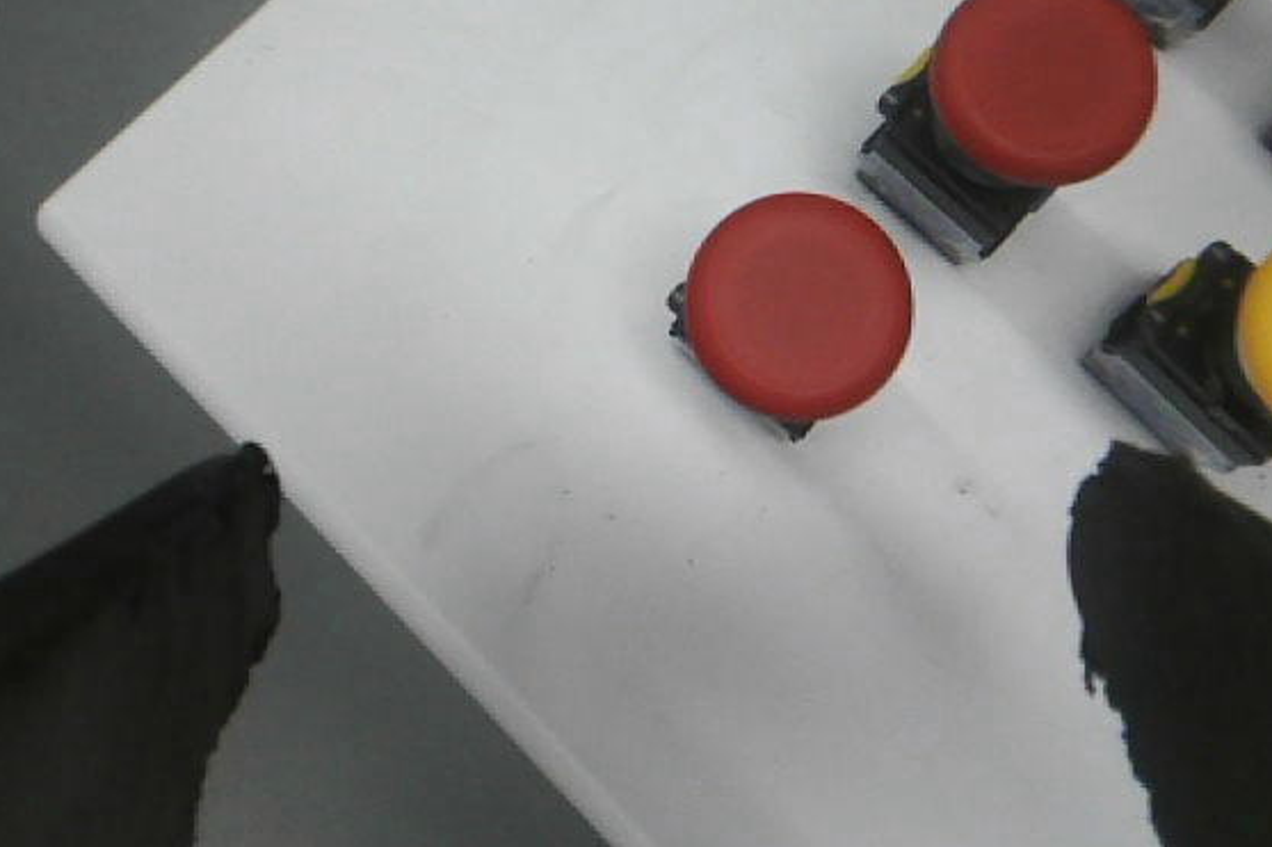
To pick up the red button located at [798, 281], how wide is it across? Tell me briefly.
38mm

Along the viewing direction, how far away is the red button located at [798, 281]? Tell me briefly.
Looks like 185mm.

